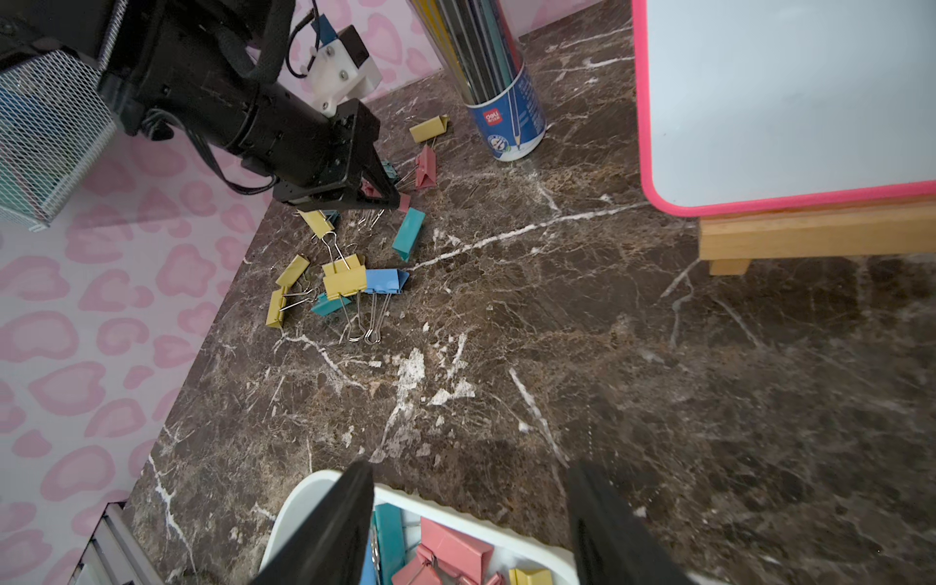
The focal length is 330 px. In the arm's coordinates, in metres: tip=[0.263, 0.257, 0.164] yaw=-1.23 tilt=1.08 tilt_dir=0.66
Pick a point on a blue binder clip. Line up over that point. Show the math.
Blue binder clip: pixel (404, 242)
Going straight down, the gripper lands at: (586, 492)
Error right in the picture: about -0.159 m
Error up in the picture: about 0.236 m
Picture right, in the arm's axes = (cos(yaw), sin(yaw)) = (cos(-1.23), sin(-1.23)) = (0.334, -0.942)
Picture up, in the arm's axes = (-sin(yaw), cos(yaw)) = (0.942, 0.334)
Move = error right * picture right + error up * picture up = -0.159 * (0.334, -0.942) + 0.236 * (0.942, 0.334) = (0.169, 0.229) m
New position = tip + move = (0.263, 0.257) + (0.169, 0.229) = (0.432, 0.486) m
Distance to move = sqrt(0.169^2 + 0.229^2) = 0.285 m
Already lined up (within 0.02 m)? 0.285 >= 0.02, so no
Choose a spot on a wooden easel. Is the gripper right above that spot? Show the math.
Wooden easel: pixel (729, 234)
Going straight down, the gripper lands at: (586, 492)
Error right in the picture: about 0.105 m
Error up in the picture: about 0.108 m
Picture right, in the arm's axes = (cos(yaw), sin(yaw)) = (cos(-1.23), sin(-1.23)) = (0.334, -0.942)
Picture up, in the arm's axes = (-sin(yaw), cos(yaw)) = (0.942, 0.334)
Move = error right * picture right + error up * picture up = 0.105 * (0.334, -0.942) + 0.108 * (0.942, 0.334) = (0.137, -0.063) m
New position = tip + move = (0.263, 0.257) + (0.137, -0.063) = (0.400, 0.194) m
Distance to move = sqrt(0.137^2 + (-0.063)^2) = 0.151 m
Lined up (within 0.02 m)? 0.151 >= 0.02, so no
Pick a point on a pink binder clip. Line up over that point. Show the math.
Pink binder clip: pixel (427, 157)
Going straight down, the gripper lands at: (586, 492)
Error right in the picture: about -0.127 m
Error up in the picture: about 0.340 m
Picture right, in the arm's axes = (cos(yaw), sin(yaw)) = (cos(-1.23), sin(-1.23)) = (0.334, -0.942)
Picture up, in the arm's axes = (-sin(yaw), cos(yaw)) = (0.942, 0.334)
Move = error right * picture right + error up * picture up = -0.127 * (0.334, -0.942) + 0.340 * (0.942, 0.334) = (0.278, 0.233) m
New position = tip + move = (0.263, 0.257) + (0.278, 0.233) = (0.541, 0.490) m
Distance to move = sqrt(0.278^2 + 0.233^2) = 0.363 m
Already lined up (within 0.02 m)? 0.363 >= 0.02, so no
